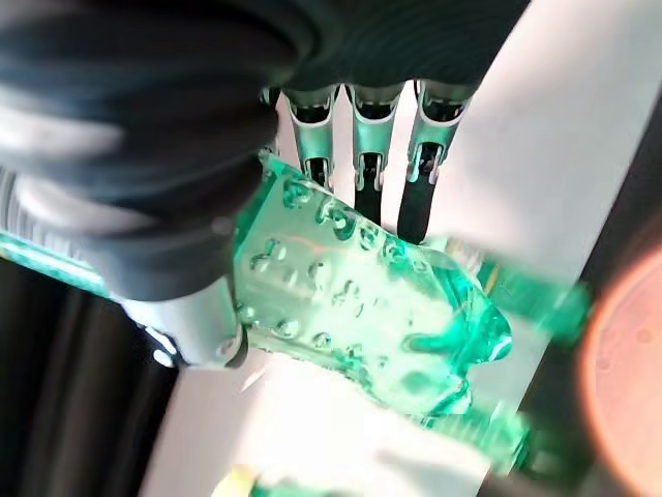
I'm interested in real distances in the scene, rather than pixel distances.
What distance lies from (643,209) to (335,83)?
29.2 cm

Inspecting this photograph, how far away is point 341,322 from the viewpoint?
12.3 cm

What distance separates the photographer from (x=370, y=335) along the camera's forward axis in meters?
0.13

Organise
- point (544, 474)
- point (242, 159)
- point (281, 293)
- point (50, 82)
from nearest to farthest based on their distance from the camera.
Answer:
1. point (50, 82)
2. point (242, 159)
3. point (281, 293)
4. point (544, 474)

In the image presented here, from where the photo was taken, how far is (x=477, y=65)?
84 millimetres

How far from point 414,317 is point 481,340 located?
32 millimetres

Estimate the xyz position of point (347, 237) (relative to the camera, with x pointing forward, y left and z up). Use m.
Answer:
(0.121, -0.012, 0.010)

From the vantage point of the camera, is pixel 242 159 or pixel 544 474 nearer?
pixel 242 159

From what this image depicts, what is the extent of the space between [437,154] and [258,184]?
10.4 cm

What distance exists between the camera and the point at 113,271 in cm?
6.2

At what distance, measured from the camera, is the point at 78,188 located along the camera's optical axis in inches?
1.91

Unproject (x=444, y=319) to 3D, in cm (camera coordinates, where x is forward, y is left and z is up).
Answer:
(13.2, -5.2, -2.2)

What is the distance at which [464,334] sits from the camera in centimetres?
13.4

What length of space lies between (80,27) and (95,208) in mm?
25

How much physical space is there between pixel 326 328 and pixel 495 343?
0.07 meters

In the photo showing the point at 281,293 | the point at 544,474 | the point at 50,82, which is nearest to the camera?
the point at 50,82

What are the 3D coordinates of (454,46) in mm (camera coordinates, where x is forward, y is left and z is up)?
(76, -32, 50)

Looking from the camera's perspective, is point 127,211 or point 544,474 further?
point 544,474

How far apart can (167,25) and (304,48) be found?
24 mm

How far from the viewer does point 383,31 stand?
6.7cm

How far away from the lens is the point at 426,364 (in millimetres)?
133

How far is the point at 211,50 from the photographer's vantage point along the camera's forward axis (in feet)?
0.15

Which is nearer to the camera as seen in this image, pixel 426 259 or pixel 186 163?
pixel 186 163
